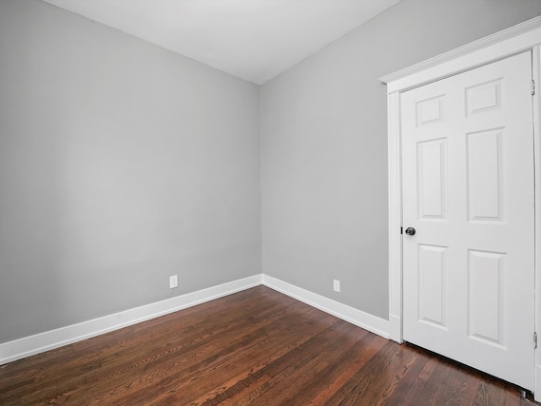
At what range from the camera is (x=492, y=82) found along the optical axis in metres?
1.67

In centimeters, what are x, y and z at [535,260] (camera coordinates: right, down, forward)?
(162, 35, 152)

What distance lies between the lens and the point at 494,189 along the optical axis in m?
1.66

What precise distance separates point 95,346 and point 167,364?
76 cm

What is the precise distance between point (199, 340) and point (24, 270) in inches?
60.1

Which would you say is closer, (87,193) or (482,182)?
(482,182)

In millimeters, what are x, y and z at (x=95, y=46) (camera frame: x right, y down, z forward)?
(-1649, -1474, 2215)

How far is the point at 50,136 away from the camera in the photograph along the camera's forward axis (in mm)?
1997

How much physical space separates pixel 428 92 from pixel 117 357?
3.25m

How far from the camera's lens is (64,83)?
6.76ft

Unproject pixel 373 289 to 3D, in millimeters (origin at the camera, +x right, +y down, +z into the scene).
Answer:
(964, 817, 2297)

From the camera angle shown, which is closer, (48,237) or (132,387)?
(132,387)

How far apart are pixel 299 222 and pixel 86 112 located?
247cm

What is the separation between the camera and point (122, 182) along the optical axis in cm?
236

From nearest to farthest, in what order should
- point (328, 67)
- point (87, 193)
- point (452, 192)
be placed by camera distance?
1. point (452, 192)
2. point (87, 193)
3. point (328, 67)

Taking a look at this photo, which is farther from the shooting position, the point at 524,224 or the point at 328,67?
the point at 328,67

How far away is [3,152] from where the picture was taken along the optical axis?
181 centimetres

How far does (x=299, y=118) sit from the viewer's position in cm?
298

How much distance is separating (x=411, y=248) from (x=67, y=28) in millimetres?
3550

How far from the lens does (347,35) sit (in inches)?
96.9

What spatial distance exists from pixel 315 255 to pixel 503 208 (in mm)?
1677

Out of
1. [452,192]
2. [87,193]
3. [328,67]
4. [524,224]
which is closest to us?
[524,224]

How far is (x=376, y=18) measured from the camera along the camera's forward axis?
2.23 metres
